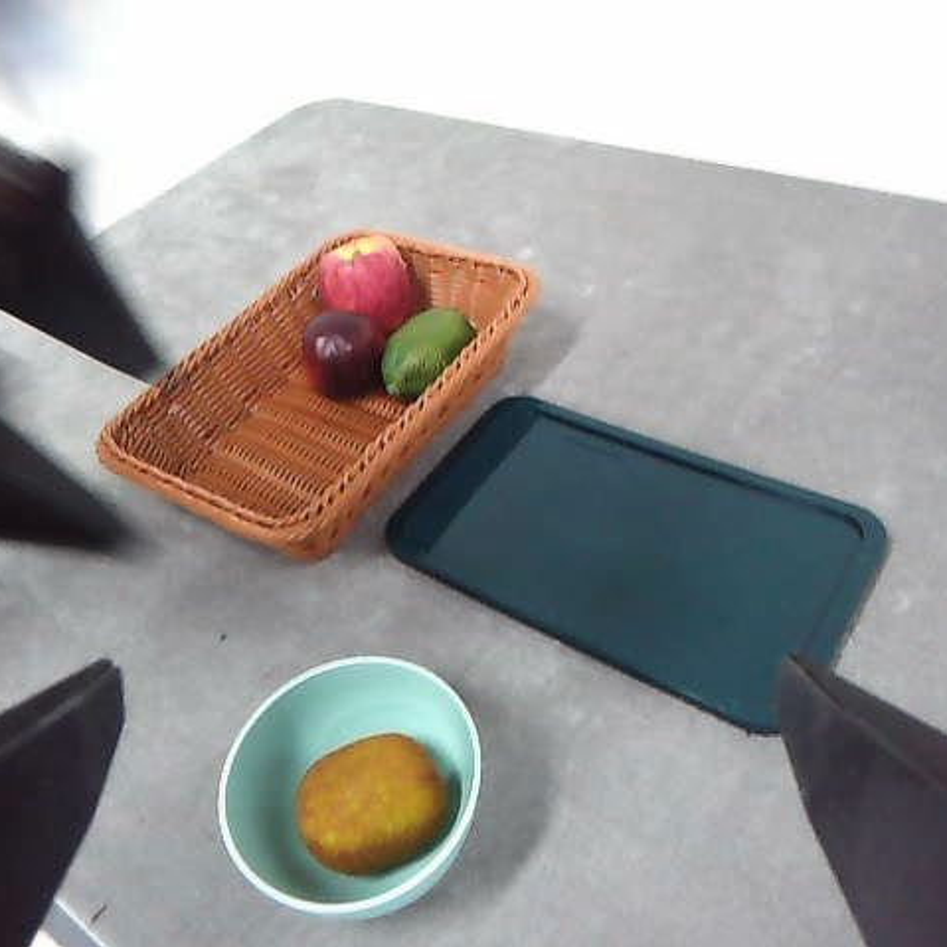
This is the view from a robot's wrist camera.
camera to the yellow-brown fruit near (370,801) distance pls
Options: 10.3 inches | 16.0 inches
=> 16.0 inches
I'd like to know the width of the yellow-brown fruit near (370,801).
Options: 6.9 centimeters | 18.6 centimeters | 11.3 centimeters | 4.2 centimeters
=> 6.9 centimeters
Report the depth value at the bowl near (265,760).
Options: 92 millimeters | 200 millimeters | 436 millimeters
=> 436 millimeters
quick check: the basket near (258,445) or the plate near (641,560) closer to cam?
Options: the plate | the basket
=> the plate
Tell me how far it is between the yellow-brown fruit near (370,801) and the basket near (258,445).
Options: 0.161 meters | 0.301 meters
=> 0.301 meters
